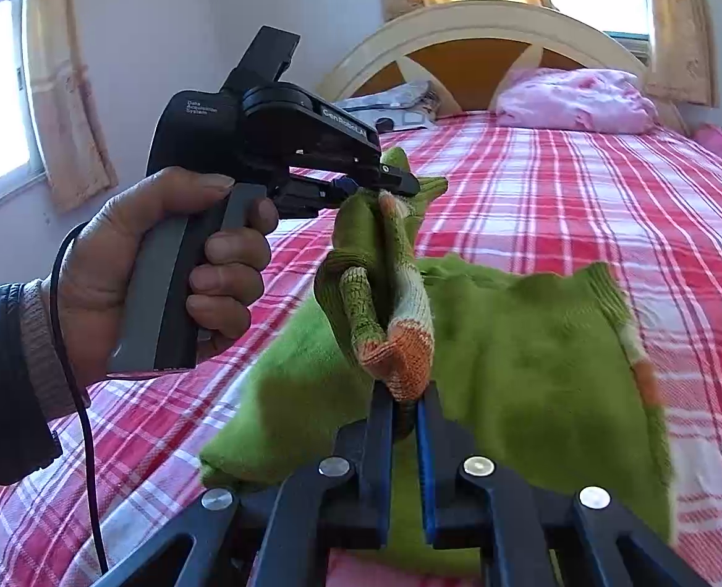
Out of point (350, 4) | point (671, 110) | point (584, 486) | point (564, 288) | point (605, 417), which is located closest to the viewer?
point (584, 486)

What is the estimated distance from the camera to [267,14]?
163.1 centimetres

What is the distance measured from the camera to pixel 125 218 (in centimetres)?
14.6

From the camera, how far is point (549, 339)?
0.761 ft

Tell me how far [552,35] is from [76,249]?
5.540 feet

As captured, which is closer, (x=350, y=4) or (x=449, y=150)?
(x=449, y=150)

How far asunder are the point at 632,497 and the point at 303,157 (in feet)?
0.785

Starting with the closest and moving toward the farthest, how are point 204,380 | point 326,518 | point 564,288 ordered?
point 326,518 < point 564,288 < point 204,380

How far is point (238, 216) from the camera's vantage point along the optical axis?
180mm

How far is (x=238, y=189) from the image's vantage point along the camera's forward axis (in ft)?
0.591

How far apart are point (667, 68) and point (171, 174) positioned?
67.35 inches

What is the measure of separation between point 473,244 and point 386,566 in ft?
1.102

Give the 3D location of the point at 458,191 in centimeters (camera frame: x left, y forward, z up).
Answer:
(-15.5, 58.4, 16.5)

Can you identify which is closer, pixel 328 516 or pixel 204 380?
pixel 328 516

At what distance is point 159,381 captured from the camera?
320 mm

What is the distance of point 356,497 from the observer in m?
0.072

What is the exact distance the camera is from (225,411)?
0.903 feet

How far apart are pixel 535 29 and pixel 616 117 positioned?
0.619 meters

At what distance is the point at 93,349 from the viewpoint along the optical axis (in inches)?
5.49

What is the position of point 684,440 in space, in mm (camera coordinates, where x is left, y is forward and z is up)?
(-185, 148, -88)

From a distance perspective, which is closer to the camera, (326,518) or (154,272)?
(326,518)

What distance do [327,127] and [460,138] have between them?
943 millimetres

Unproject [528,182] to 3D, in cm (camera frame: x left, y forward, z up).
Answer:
(-27.5, 57.0, 18.6)
